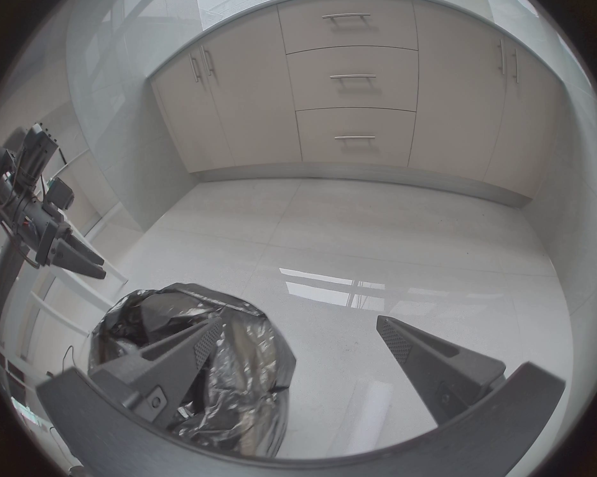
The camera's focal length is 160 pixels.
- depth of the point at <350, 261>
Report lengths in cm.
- Roughly 44.3cm.
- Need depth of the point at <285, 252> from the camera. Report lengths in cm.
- Approximately 50.0cm.
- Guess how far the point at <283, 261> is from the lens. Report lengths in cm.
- The camera is 47.5cm from the point at <283, 261>.
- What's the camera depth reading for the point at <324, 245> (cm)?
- Estimated at 49.6cm.
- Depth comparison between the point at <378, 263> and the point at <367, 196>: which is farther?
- The point at <367, 196> is deeper.
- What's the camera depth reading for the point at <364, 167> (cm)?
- Estimated at 66.9cm.
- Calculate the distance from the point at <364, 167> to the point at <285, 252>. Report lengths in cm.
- approx 51.4cm
